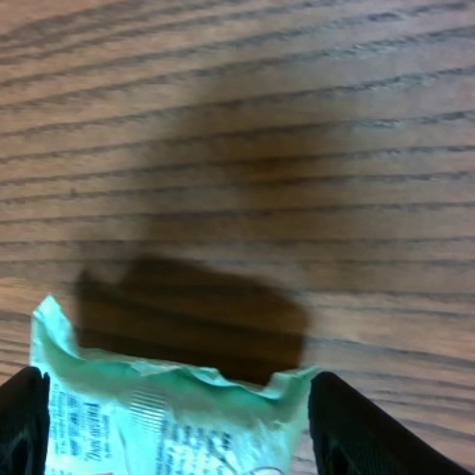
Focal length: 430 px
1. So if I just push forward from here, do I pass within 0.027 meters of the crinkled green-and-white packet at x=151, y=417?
yes
